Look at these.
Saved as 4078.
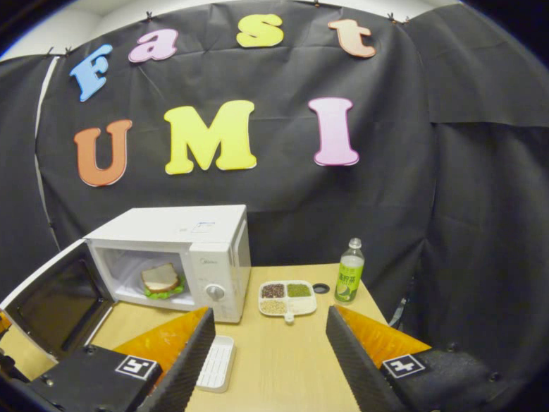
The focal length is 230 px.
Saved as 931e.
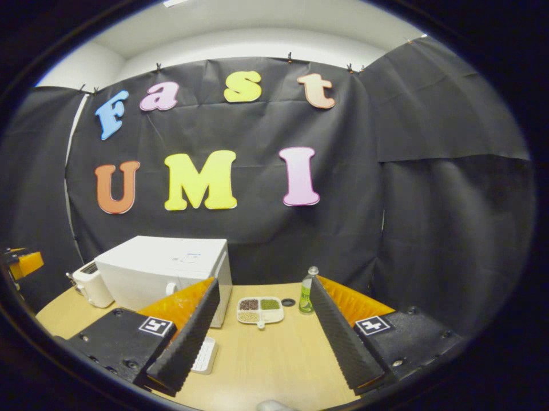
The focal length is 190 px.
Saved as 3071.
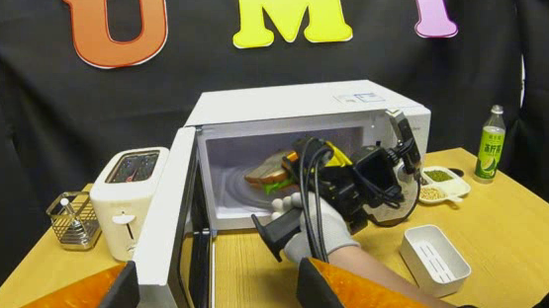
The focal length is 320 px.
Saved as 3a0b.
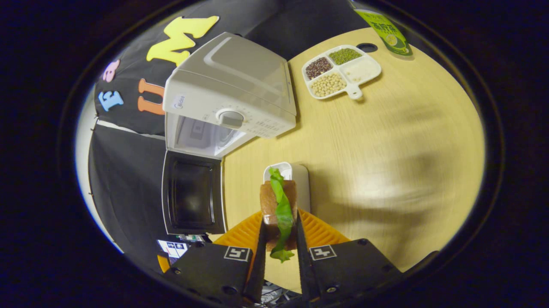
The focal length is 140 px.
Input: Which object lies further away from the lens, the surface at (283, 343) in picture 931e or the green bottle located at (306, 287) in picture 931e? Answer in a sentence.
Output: The green bottle located at (306, 287) in picture 931e is the more distant one.
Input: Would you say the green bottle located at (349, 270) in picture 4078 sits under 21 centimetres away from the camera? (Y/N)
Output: N
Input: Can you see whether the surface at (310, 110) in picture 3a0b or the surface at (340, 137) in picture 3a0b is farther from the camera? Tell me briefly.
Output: The surface at (310, 110) in picture 3a0b, I'd say.
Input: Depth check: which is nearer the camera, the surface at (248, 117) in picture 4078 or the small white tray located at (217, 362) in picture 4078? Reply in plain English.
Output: Going with the small white tray located at (217, 362) in picture 4078.
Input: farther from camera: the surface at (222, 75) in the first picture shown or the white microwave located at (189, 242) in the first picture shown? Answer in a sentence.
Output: I'd go with the surface at (222, 75) in the first picture shown.
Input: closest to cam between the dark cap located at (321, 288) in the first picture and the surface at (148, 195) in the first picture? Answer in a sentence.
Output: The dark cap located at (321, 288) in the first picture is closer to the camera.
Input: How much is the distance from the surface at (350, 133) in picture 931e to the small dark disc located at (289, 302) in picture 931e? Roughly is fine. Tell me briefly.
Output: 91 centimetres or so.
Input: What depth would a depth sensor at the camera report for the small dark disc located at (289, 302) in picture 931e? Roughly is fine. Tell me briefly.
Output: Around 59 centimetres.
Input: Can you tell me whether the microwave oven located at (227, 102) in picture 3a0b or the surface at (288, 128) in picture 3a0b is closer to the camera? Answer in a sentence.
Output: The microwave oven located at (227, 102) in picture 3a0b is closer.
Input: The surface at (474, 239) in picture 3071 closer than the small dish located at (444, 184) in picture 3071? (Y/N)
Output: Y
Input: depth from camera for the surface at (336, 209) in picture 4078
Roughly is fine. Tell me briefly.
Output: 86 centimetres.
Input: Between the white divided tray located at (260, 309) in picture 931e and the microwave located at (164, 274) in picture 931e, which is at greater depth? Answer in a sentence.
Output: The white divided tray is further.
